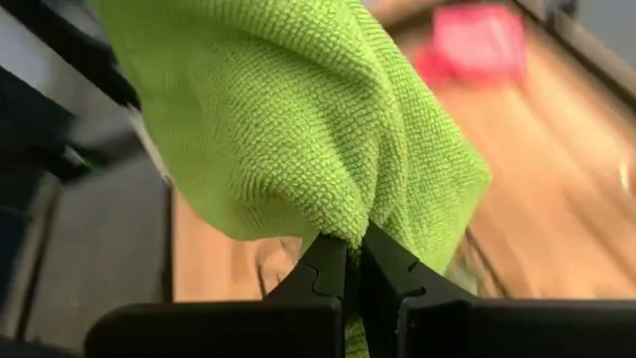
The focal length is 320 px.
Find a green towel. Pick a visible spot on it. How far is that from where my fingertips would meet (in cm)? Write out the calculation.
Where the fingertips would meet: at (356, 234), depth ≈ 10.9 cm
Green towel: at (312, 144), depth ≈ 9.8 cm
Ahead = object depth - fingertip depth = 9.8 - 10.9 = -1.1 cm
Right of the fingertips ≈ -1.4 cm
Down from the fingertips ≈ -2.9 cm
Total distance = √(ahead² + right² + down²) = √((-1.1)² + (-1.4)² + (-2.9)²) = 3.4 cm
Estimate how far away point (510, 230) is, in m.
0.423
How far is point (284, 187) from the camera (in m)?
0.096
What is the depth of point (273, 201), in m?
0.105
